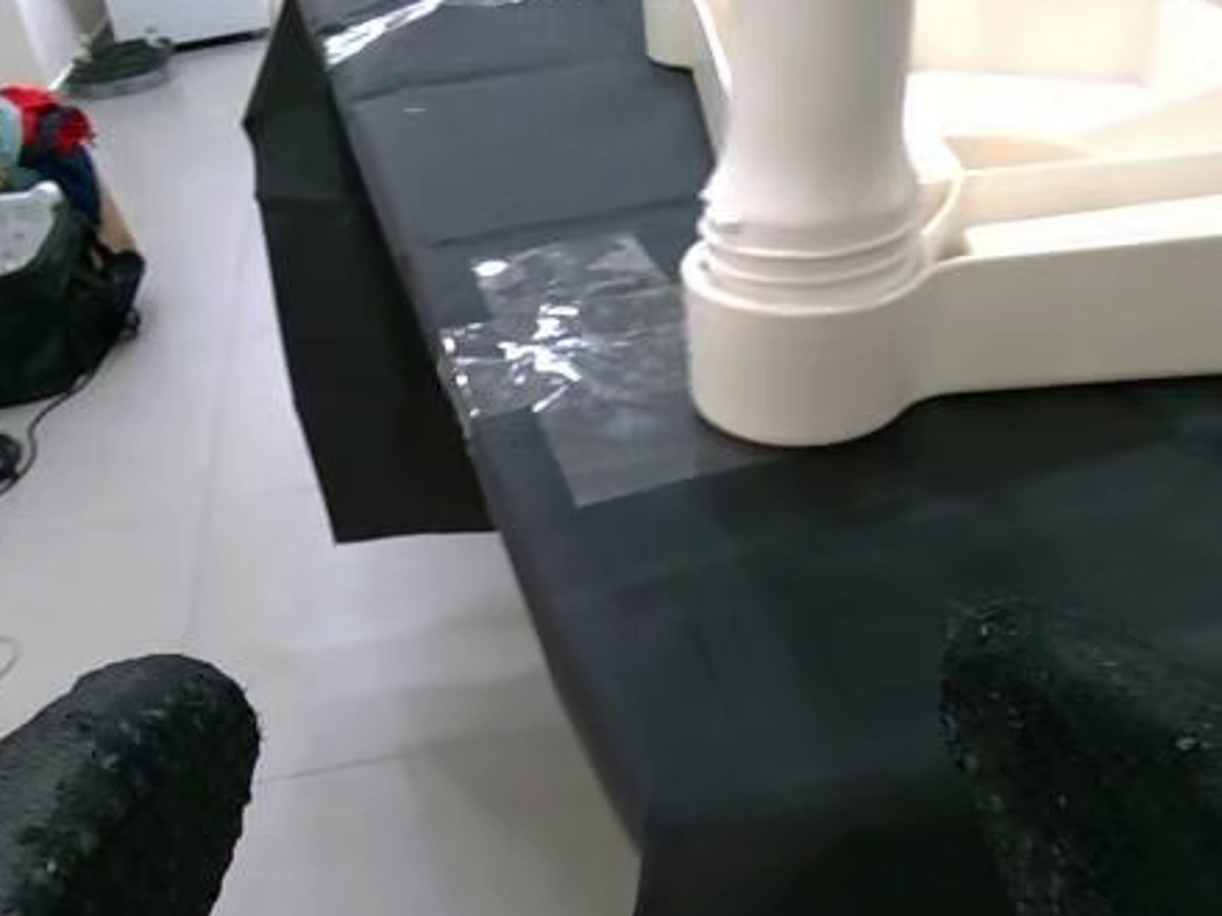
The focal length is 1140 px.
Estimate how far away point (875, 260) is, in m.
0.229
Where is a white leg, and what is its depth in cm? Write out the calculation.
Location: (808, 235)
Edge pixels: (713, 182), (914, 182)
Size in pixels = 914 - 713 = 201 px
Actual size ~ 4.0 cm
Depth = focal length * actual size / size in pixels = 1140 * 4.0 / 201 = 22.7 cm
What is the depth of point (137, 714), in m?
0.082
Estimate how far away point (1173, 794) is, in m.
0.071
